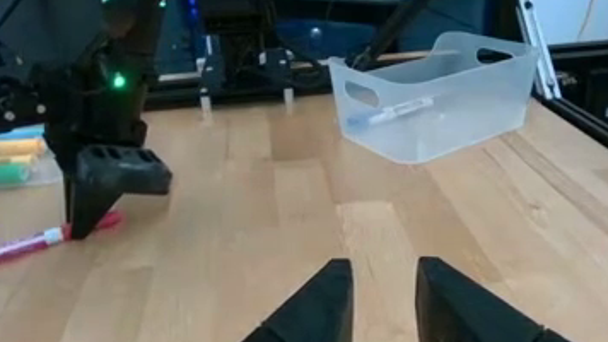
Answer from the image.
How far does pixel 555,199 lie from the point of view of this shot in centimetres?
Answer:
45.2 cm
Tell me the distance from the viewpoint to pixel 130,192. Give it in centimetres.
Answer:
42.3 cm
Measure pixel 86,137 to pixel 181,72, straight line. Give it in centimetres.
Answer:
43.0 cm
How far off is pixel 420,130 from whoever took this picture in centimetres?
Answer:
51.5 cm
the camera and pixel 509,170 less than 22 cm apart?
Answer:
no
